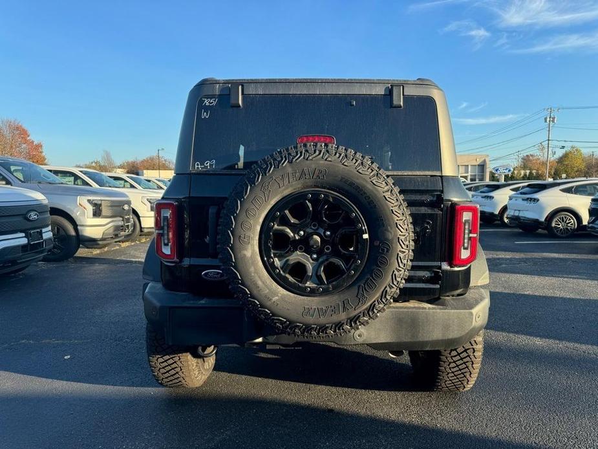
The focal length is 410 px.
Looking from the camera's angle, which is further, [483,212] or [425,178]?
[483,212]

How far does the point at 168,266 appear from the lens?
8.35 ft

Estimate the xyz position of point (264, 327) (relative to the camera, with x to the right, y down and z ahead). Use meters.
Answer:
(-0.20, 0.59, 2.35)

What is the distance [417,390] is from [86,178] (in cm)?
969

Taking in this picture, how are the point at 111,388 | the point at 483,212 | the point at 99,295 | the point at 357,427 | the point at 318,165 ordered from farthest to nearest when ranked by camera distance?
the point at 483,212, the point at 99,295, the point at 111,388, the point at 357,427, the point at 318,165

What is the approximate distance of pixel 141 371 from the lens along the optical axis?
10.9 feet

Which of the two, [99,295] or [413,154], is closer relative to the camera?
[413,154]

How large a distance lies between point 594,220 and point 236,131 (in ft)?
29.1

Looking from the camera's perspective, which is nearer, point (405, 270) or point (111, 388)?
point (405, 270)

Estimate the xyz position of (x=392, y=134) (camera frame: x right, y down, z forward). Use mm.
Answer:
(612, -593, 2670)

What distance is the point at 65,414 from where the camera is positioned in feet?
8.91

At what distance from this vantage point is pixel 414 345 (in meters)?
2.38

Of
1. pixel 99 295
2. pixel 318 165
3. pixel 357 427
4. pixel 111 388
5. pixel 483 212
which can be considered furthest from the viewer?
pixel 483 212

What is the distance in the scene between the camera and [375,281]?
216cm

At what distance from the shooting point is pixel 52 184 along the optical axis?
8.02 m

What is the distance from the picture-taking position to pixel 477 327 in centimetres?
243

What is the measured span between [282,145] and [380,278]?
1.10 m

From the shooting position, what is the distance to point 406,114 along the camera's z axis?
2.67m

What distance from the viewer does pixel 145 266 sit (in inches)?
111

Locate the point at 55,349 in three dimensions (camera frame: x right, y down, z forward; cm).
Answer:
(-226, 116, 377)

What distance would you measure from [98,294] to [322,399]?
4.06m

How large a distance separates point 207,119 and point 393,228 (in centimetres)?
142

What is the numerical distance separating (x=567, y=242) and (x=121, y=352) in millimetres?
10466
